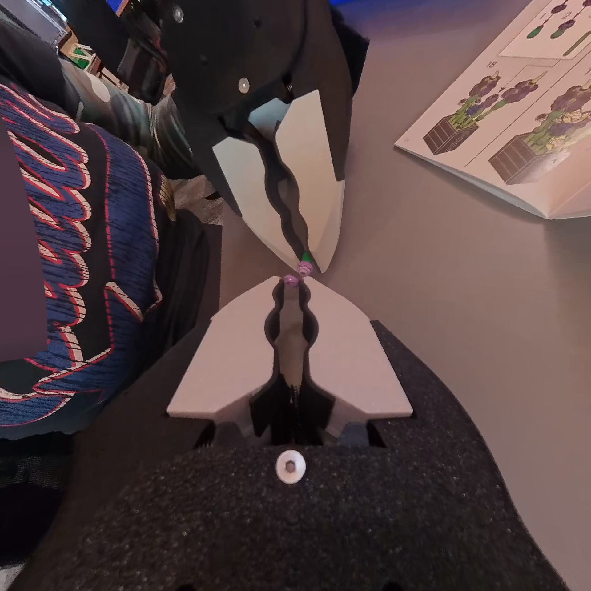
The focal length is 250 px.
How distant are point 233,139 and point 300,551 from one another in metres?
0.160

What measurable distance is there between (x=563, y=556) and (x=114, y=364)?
24.3 cm

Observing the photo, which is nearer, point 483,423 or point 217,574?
point 217,574

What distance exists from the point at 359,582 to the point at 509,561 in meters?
0.024

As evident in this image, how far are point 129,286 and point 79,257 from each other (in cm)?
3.4

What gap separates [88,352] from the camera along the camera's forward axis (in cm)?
16.3

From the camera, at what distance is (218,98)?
0.408 feet

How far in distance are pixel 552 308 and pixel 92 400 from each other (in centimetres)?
27.5

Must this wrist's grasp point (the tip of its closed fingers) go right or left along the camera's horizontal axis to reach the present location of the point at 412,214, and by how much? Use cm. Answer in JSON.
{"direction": "right", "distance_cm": 7.3}

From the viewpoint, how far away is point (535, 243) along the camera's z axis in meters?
0.114

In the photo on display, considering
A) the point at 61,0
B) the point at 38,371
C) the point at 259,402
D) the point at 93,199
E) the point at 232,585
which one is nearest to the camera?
the point at 232,585

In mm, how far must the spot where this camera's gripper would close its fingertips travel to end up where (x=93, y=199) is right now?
166

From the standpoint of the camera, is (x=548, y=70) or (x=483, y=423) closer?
(x=483, y=423)

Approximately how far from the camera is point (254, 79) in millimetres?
116

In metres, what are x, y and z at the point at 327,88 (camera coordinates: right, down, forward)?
(0.015, -0.094, 0.112)

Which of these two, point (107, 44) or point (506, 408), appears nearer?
point (506, 408)

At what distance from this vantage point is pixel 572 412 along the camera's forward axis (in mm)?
94

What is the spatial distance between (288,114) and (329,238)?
0.065m

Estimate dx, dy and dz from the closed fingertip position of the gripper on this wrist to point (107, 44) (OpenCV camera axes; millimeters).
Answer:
(-1375, -1832, 1675)

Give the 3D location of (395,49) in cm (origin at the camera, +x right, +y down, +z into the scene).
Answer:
(7.9, -19.4, 19.6)

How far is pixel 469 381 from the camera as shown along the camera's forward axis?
0.113 metres

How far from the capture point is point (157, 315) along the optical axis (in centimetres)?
22.2

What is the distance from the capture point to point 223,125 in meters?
0.136

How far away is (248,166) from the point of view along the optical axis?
138 mm

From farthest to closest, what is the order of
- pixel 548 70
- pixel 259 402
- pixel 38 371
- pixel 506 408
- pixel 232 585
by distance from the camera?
pixel 38 371, pixel 548 70, pixel 506 408, pixel 259 402, pixel 232 585

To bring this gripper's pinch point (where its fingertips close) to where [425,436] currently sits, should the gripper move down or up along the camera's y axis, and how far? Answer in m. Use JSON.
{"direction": "down", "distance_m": 0.042}

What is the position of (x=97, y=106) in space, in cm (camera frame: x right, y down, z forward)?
(-21.9, -20.8, 27.3)
